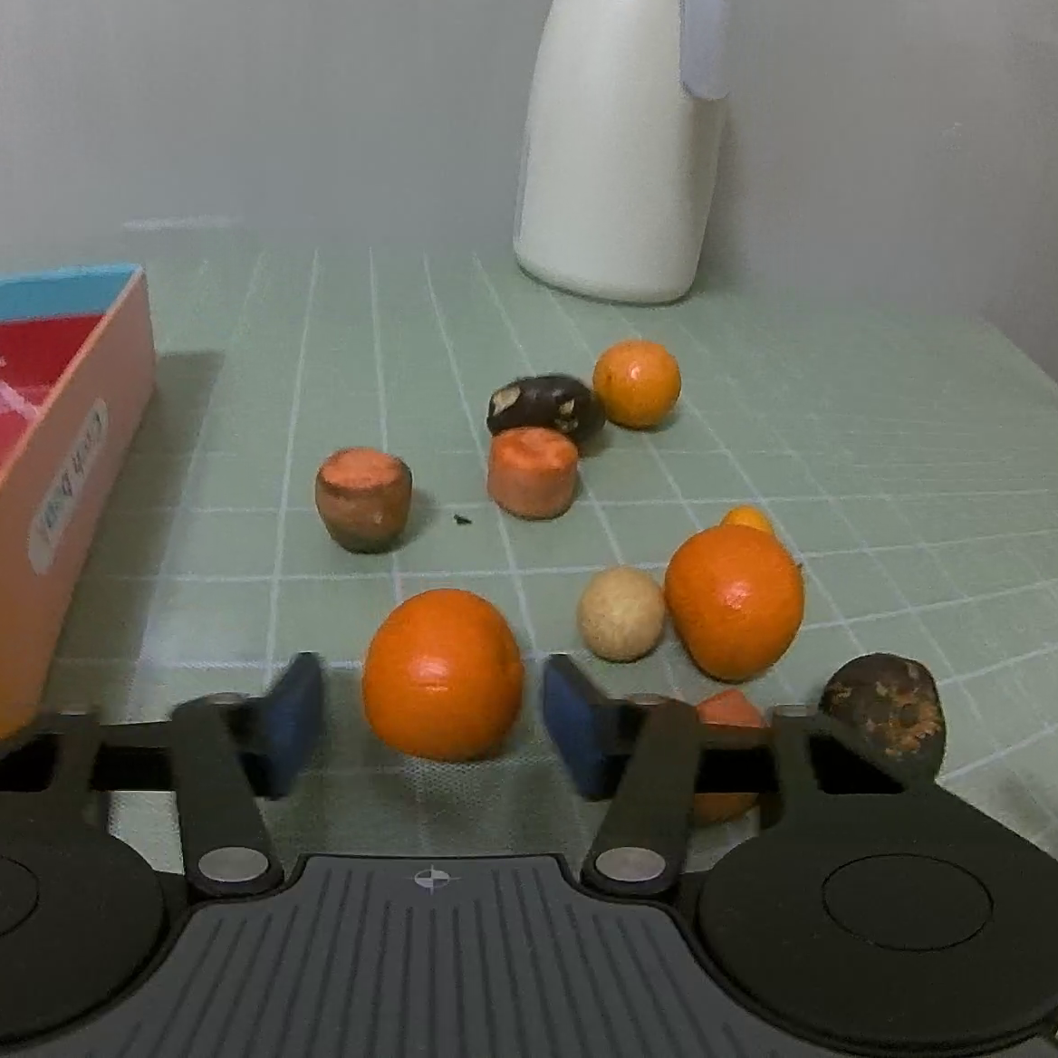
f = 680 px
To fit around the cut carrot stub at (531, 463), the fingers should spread 30 mm.
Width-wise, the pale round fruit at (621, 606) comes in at 24 mm.
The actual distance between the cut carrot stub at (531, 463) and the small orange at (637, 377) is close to 77 mm.
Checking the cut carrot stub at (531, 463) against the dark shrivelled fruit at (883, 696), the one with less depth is the dark shrivelled fruit.
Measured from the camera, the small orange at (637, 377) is 261 mm away.
